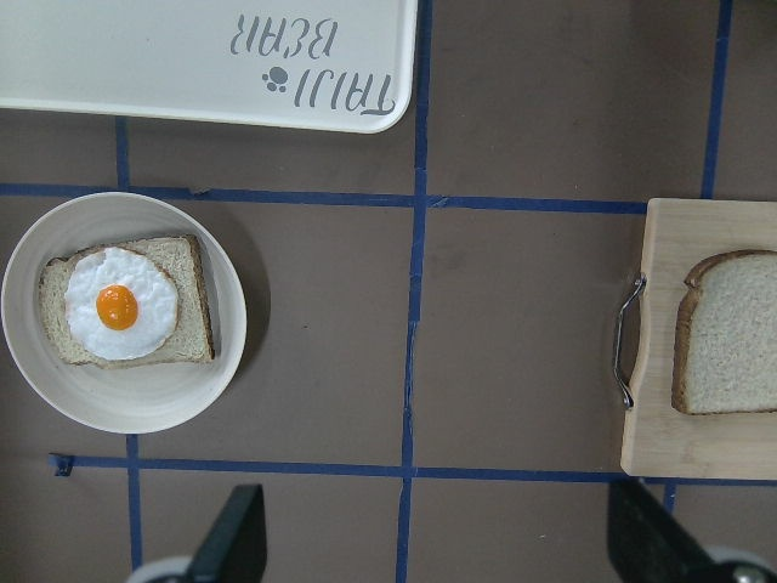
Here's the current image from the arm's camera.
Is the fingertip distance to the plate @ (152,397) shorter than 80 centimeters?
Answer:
yes
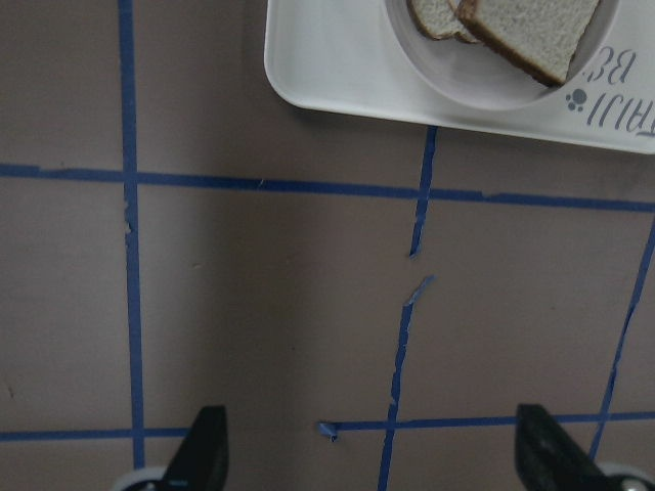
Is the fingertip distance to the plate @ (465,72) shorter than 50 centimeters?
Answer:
yes
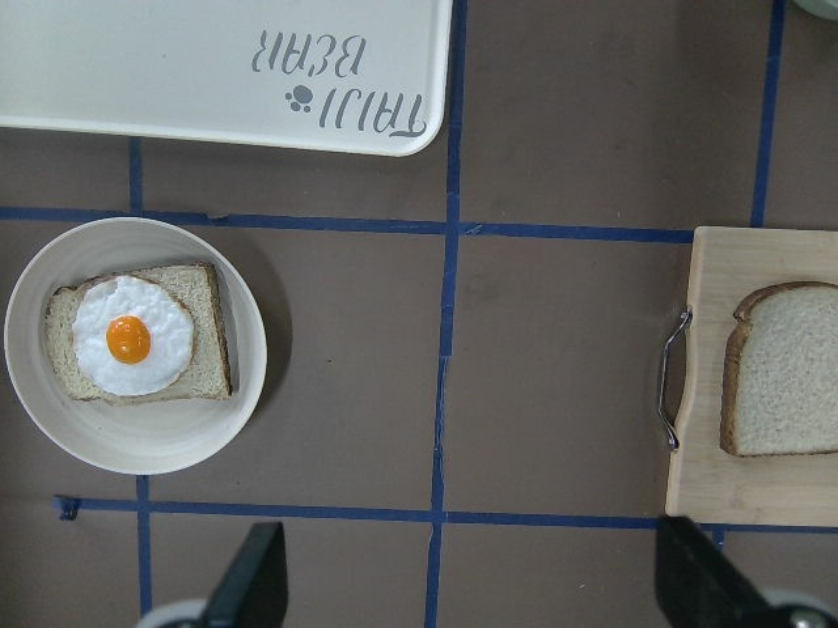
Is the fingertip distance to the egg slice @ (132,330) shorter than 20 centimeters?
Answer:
no
